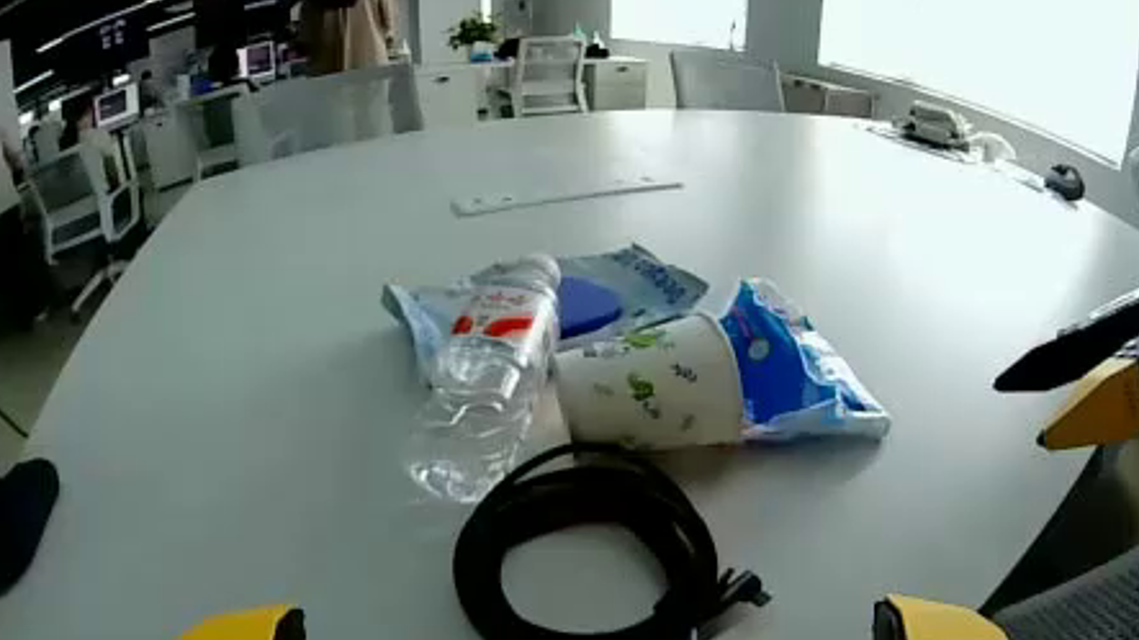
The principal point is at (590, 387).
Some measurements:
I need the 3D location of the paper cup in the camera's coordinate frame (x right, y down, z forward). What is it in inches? (1.2, 0.3, 9.7)
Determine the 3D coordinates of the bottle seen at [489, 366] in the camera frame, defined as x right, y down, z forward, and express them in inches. (-1.9, -0.1, 10.1)
